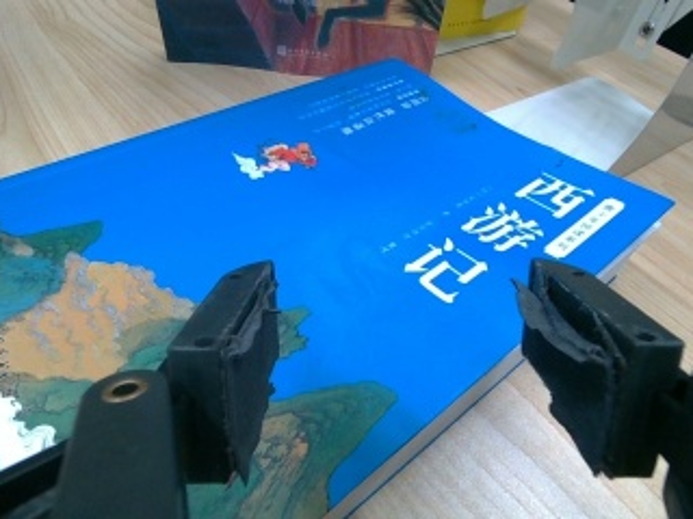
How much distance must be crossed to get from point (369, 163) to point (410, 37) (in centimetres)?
13.5

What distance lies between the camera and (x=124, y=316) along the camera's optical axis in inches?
5.72

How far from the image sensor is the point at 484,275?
162mm

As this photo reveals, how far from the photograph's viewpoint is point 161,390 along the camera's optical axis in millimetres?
65

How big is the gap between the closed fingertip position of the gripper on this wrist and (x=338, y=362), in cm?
3.8

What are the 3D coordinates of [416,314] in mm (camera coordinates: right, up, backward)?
(23, -18, -150)

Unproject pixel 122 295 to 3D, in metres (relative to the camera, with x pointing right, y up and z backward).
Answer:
(-0.070, -0.011, -0.150)

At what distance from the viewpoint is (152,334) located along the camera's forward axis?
0.466 feet

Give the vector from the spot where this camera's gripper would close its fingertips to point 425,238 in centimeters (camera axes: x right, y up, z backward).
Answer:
(1.7, 1.4, -6.2)

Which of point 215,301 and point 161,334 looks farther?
point 161,334

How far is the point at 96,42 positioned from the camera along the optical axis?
0.307 metres

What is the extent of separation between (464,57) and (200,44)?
0.186m

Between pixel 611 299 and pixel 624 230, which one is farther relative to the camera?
pixel 624 230

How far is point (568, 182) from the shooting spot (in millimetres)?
197

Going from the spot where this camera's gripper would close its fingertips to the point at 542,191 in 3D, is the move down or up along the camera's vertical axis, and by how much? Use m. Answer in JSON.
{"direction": "up", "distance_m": 0.035}

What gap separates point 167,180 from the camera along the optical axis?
0.617ft

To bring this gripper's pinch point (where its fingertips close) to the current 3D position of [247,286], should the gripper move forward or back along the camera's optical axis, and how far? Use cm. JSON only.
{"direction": "back", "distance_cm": 2.4}

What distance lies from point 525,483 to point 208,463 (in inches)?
4.91

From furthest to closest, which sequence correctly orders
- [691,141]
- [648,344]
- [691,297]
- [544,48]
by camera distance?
[544,48]
[691,141]
[691,297]
[648,344]

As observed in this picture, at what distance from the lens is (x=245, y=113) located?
0.223 metres

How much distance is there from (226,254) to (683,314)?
0.201 metres

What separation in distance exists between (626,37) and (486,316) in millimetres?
289

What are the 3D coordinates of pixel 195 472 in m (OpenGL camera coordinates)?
(-0.023, -0.032, -0.072)

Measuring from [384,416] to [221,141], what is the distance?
139mm

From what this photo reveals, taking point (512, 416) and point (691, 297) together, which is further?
point (691, 297)

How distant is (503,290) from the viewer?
15.7cm

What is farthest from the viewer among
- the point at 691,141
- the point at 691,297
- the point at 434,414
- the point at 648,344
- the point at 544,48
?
the point at 544,48
